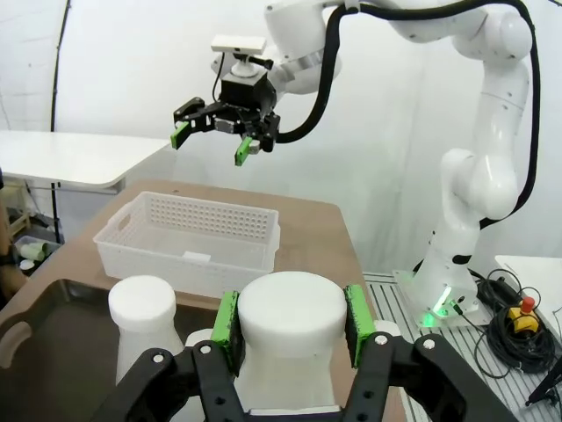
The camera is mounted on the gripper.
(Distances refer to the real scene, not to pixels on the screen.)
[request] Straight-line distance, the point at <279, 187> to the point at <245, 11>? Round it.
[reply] 0.9 metres
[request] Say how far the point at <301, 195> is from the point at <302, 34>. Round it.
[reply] 1.2 metres
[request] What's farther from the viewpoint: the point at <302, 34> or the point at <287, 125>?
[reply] the point at <287, 125>
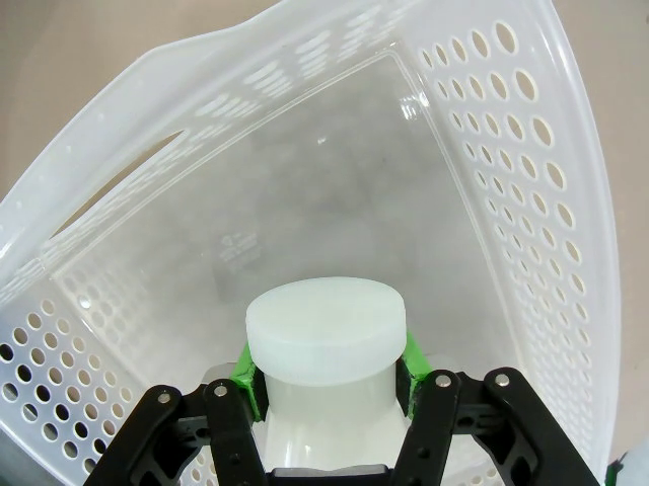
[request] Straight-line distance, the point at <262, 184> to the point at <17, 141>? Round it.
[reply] 0.1 metres
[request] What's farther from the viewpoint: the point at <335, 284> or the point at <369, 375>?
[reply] the point at <335, 284>
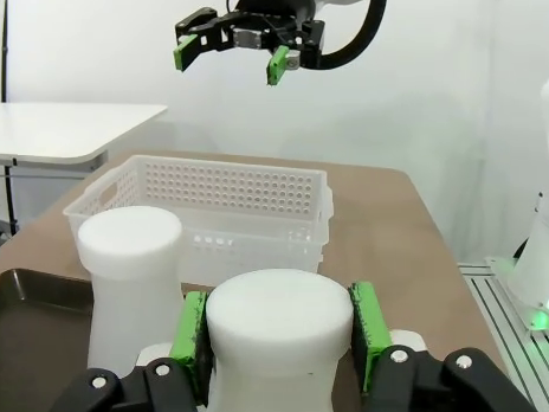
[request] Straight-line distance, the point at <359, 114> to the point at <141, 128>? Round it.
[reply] 0.7 metres
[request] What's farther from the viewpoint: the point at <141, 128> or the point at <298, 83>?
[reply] the point at <298, 83>
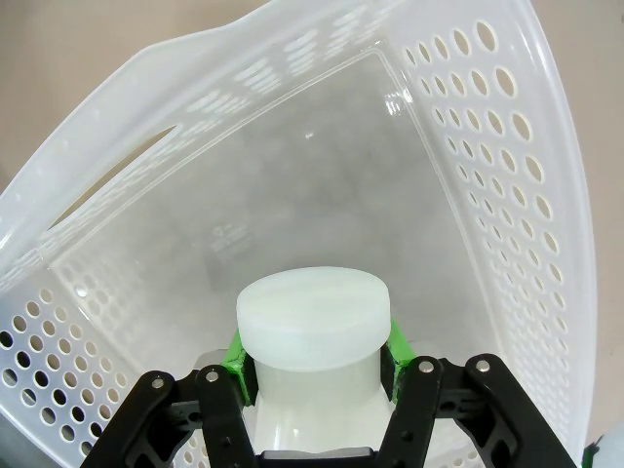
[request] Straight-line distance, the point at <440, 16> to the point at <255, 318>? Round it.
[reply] 0.1 metres
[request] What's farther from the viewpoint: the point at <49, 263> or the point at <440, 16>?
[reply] the point at <49, 263>
